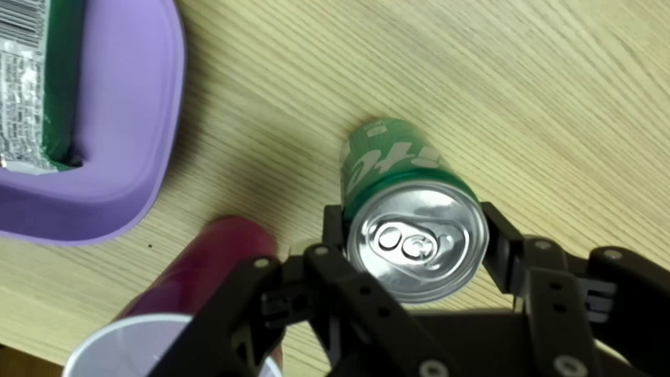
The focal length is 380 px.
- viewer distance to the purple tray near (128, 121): 9.1 in
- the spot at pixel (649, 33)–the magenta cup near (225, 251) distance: 10.9 in
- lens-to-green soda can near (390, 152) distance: 6.7 in
